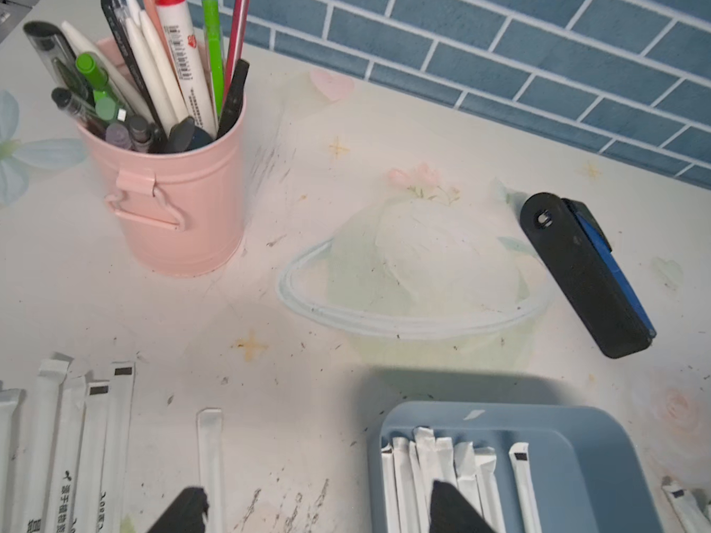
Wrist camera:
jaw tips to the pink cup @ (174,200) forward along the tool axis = 14.0 cm
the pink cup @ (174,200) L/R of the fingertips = Left
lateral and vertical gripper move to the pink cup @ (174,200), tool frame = 8.1 cm to the left, 3.7 cm up
